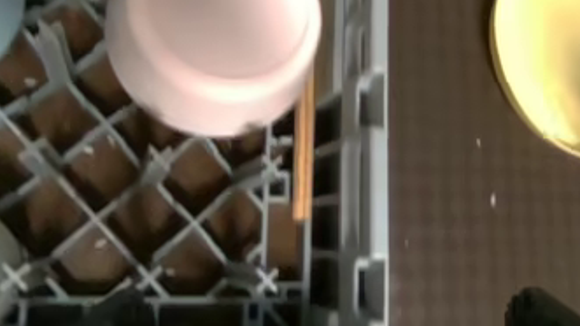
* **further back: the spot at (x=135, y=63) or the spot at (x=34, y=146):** The spot at (x=34, y=146)
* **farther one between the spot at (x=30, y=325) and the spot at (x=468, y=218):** The spot at (x=468, y=218)
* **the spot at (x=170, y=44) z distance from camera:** 26.9 centimeters
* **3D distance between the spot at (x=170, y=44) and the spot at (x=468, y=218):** 24.8 centimeters
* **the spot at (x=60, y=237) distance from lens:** 32.7 centimeters
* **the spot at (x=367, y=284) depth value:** 28.9 centimeters
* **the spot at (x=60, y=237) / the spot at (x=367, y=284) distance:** 17.1 centimeters
